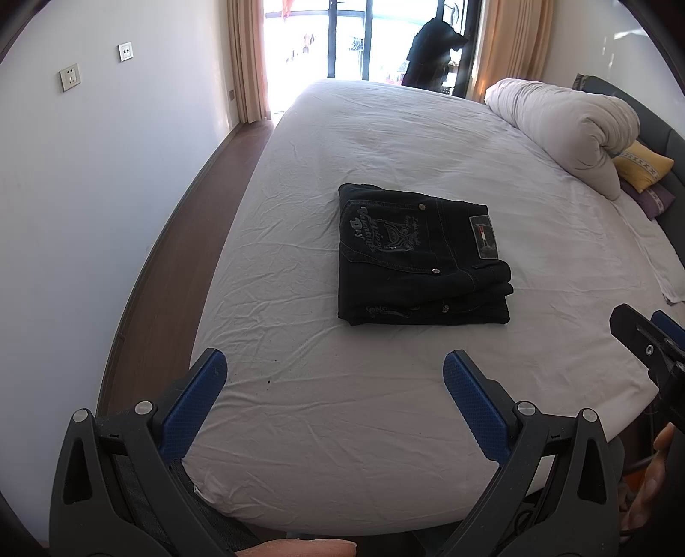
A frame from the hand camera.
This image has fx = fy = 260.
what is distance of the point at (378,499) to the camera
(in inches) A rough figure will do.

about 7 in

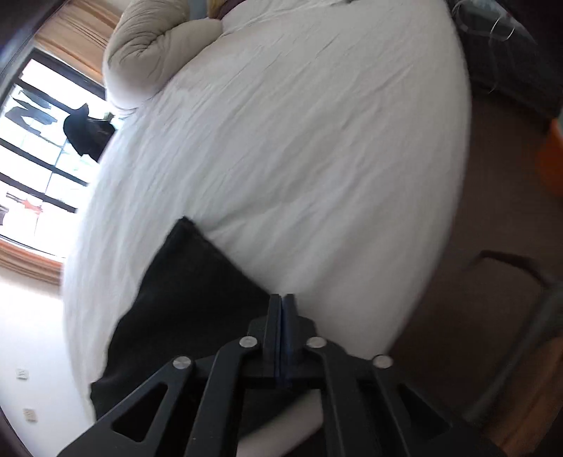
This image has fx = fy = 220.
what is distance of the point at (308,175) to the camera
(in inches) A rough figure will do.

about 5 in

